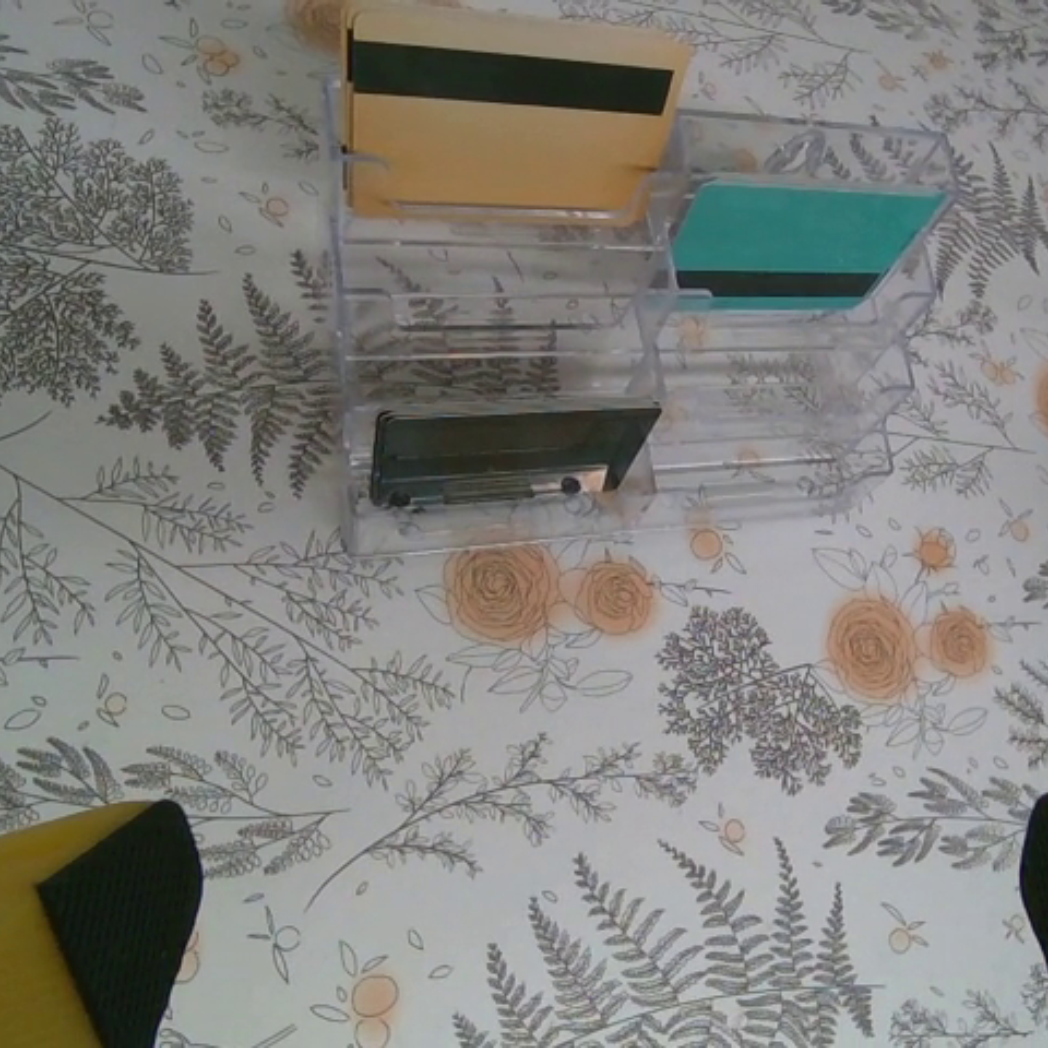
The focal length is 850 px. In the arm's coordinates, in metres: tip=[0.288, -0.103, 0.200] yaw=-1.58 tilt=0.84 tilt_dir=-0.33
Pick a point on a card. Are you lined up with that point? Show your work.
Card: at (483, 110)
Going straight down, the gripper lands at: (407, 828)
Offset right in the picture ≈ -0.003 m
Offset up in the picture ≈ 0.180 m
Picture right, in the arm's axes = (cos(yaw), sin(yaw)) = (cos(-1.58), sin(-1.58)) = (-0.009, -1.000)
Picture up, in the arm's axes = (-sin(yaw), cos(yaw)) = (1.000, -0.009)
Move = offset right · picture right + offset up · picture up = -0.003 · (-0.009, -1.000) + 0.180 · (1.000, -0.009) = (0.180, 0.001) m
New position = tip + move = (0.288, -0.103) + (0.180, 0.001) = (0.468, -0.102) m
Length of the move = √(0.180² + 0.001²) = 0.180 m
Lined up (within 0.02 m)? 0.180 ≥ 0.02, so no
